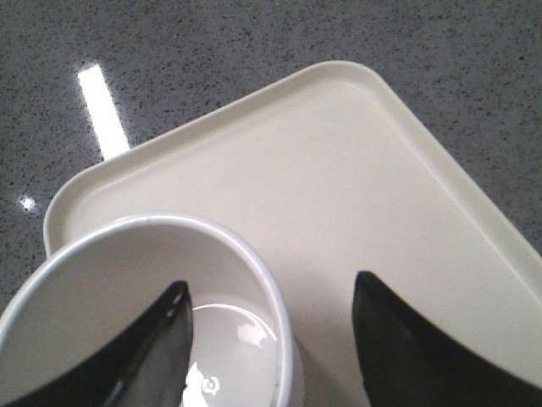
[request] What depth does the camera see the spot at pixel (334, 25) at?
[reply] Around 0.310m.
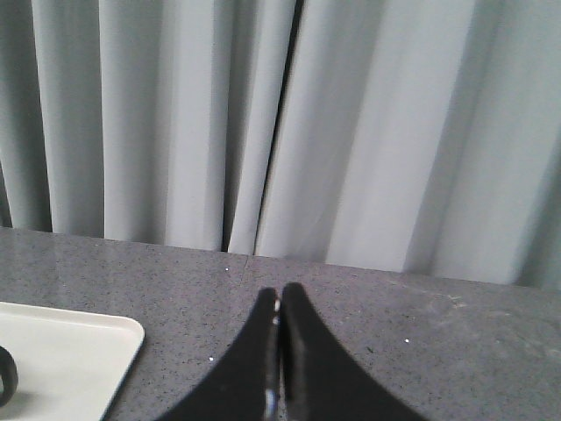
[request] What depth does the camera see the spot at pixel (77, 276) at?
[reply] Around 0.582m.
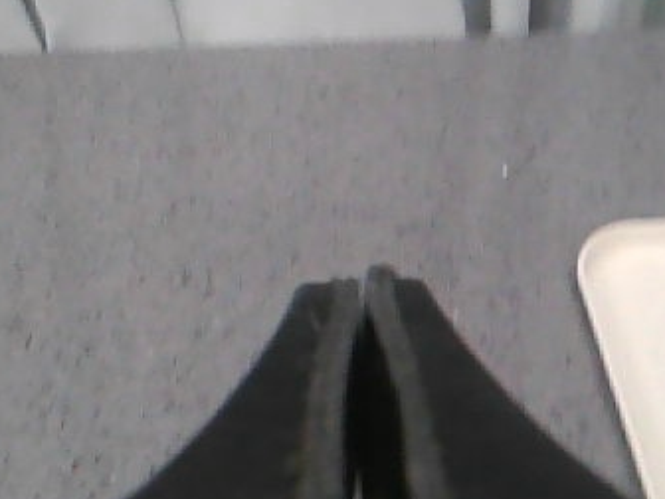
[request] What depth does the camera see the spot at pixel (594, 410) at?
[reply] Around 0.416m.
